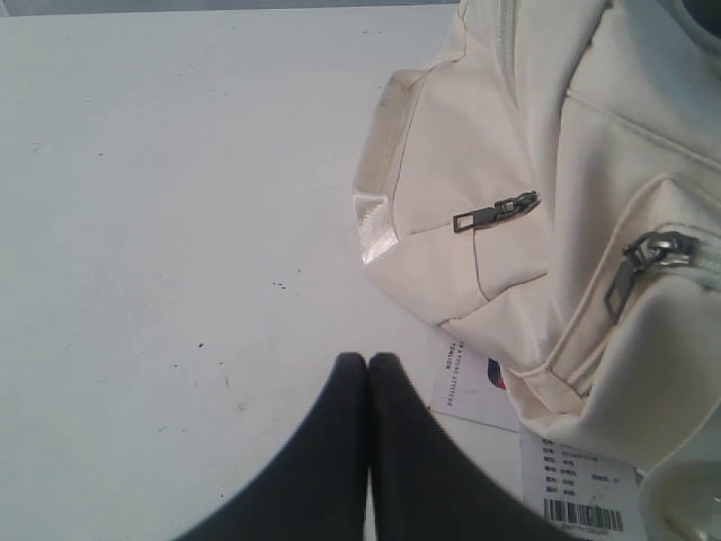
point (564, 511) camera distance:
20.4 cm.
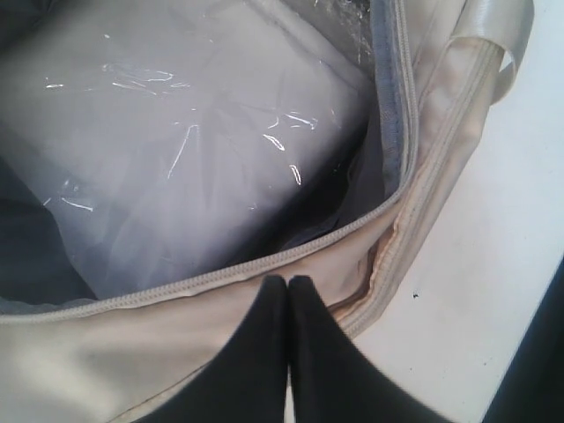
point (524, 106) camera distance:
33.1 cm.
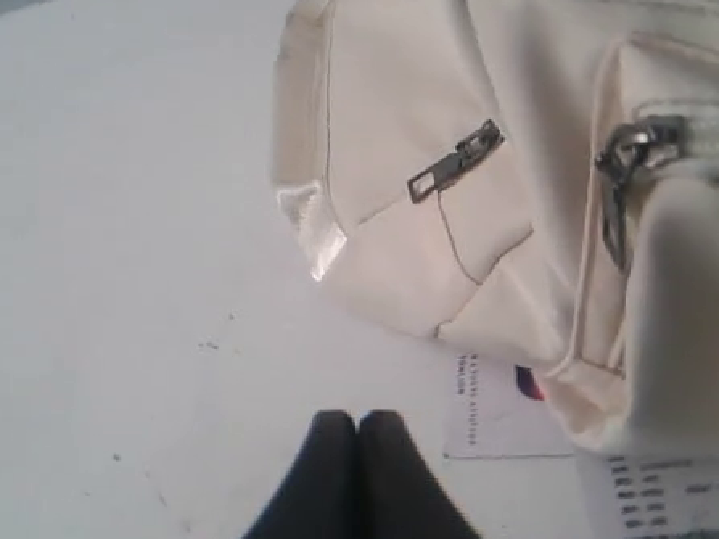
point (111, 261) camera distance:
35.1 cm.
